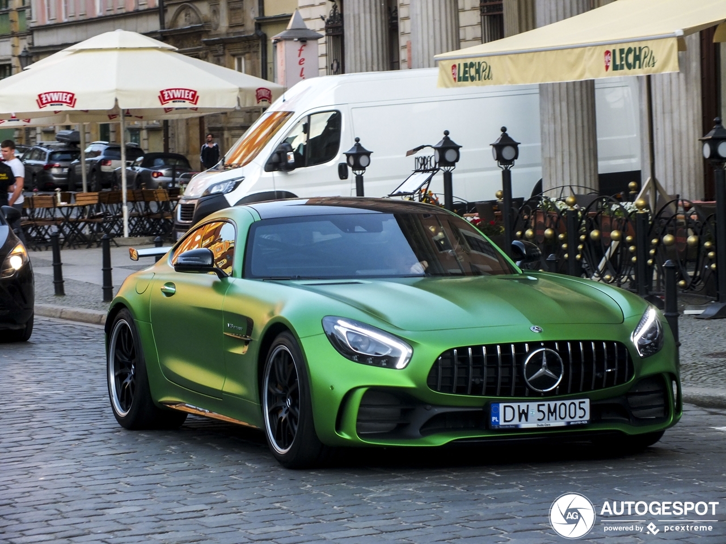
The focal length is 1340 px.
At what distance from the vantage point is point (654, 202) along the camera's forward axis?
14.3 meters

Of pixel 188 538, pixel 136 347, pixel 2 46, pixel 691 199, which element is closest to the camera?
pixel 188 538

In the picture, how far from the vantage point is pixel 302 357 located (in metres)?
6.28

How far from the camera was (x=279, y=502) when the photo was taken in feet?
19.1

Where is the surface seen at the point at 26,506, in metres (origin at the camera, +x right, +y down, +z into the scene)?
(-1.50, 1.05, 5.98)

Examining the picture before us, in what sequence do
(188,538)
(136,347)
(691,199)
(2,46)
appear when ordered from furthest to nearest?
(2,46) > (691,199) > (136,347) > (188,538)

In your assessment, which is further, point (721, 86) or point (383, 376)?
point (721, 86)

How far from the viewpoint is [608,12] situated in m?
13.2

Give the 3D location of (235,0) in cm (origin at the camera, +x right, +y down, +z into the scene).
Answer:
(-463, -987, 4878)

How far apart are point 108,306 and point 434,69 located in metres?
6.84

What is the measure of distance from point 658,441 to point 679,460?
0.63m

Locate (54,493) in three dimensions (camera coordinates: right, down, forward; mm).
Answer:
(-1440, 1035, 6254)

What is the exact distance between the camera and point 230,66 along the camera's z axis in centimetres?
4900

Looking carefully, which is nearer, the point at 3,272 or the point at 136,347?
the point at 136,347

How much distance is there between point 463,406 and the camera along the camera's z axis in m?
6.12

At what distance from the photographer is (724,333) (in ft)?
36.8

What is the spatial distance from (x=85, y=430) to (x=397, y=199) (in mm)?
2341

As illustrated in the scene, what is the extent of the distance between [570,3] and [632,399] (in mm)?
12719

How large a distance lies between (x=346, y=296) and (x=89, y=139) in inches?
2246

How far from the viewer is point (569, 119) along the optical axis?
725 inches

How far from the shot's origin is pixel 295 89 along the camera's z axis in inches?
779

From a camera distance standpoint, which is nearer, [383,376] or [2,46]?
[383,376]

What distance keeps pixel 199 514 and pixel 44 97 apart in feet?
58.1
